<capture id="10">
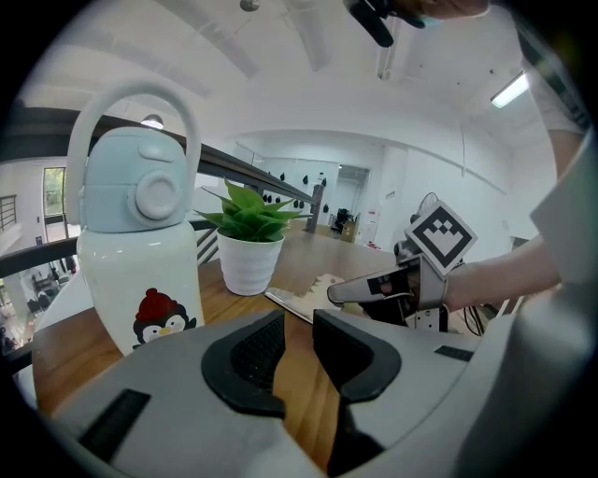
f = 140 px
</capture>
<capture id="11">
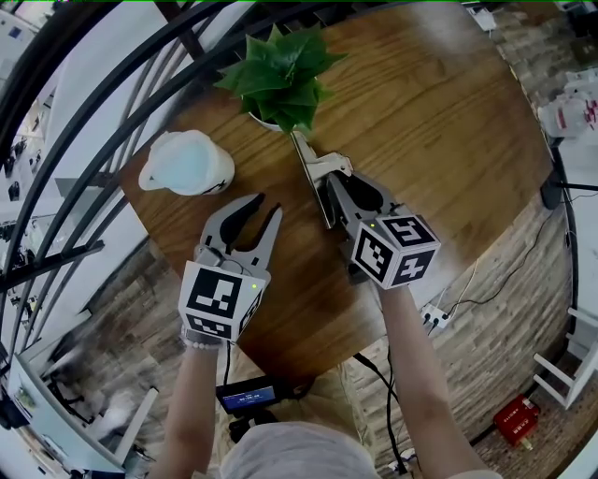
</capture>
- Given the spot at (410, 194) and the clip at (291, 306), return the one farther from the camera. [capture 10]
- the spot at (410, 194)
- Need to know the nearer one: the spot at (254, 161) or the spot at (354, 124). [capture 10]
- the spot at (354, 124)
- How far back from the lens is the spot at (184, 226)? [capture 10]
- 0.08 meters
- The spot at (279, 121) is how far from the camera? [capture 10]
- 2.07 meters
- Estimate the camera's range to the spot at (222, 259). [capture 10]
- 0.20 meters
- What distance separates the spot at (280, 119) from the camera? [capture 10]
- 2.06 meters
